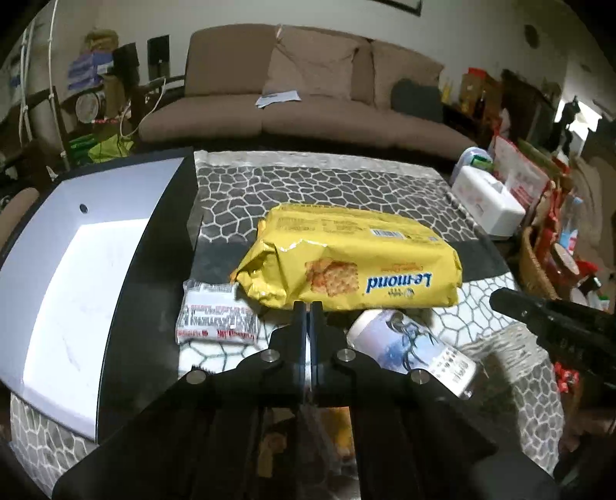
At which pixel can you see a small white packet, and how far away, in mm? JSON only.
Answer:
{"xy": [216, 319], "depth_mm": 203}

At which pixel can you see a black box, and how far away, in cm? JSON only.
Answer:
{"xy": [127, 308], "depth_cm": 11.8}

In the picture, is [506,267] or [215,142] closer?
[506,267]

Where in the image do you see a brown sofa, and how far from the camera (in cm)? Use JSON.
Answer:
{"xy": [308, 108], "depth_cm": 95.4}

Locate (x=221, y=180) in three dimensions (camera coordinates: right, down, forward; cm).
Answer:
(-16.7, -13.0, 43.5)

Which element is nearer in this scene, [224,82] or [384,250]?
[384,250]

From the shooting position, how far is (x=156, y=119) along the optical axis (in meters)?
0.834

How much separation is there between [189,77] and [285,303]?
5.443ft

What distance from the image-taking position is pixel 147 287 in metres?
0.151

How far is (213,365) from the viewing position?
0.201 metres

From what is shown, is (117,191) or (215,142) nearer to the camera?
(117,191)

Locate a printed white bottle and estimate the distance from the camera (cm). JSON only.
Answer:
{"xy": [408, 346], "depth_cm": 17.3}

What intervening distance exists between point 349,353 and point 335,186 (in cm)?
41.4

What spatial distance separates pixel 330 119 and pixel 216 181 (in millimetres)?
725

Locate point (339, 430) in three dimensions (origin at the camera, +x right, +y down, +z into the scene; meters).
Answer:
(0.026, 0.141, 0.141)

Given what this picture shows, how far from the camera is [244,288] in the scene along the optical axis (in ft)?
0.640

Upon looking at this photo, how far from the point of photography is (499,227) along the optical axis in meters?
0.367

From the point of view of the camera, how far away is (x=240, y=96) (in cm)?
114.6

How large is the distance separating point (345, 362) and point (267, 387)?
0.092ft

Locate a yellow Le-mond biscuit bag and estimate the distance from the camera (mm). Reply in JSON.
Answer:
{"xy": [347, 262], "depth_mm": 198}

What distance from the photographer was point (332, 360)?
0.079 metres

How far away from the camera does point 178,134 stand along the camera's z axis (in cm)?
87.1
